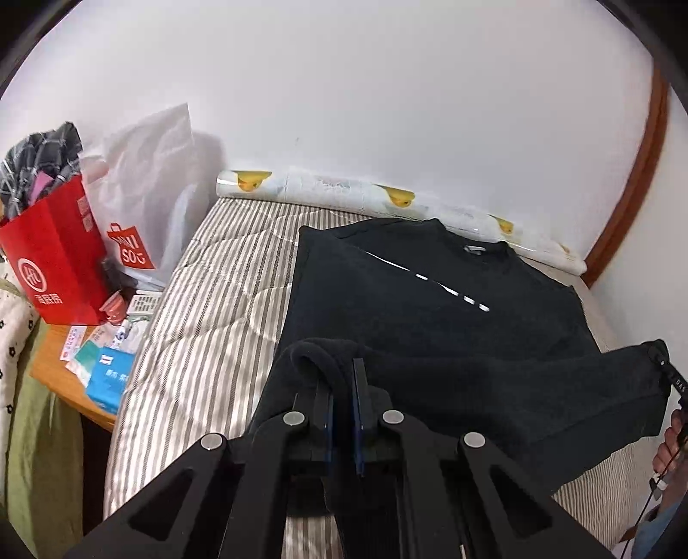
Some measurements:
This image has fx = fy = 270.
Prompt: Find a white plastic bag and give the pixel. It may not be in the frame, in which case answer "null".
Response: (146, 194)

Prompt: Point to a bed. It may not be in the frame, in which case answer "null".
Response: (207, 301)

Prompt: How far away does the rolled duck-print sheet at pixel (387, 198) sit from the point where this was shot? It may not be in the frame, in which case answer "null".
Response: 38.7 centimetres

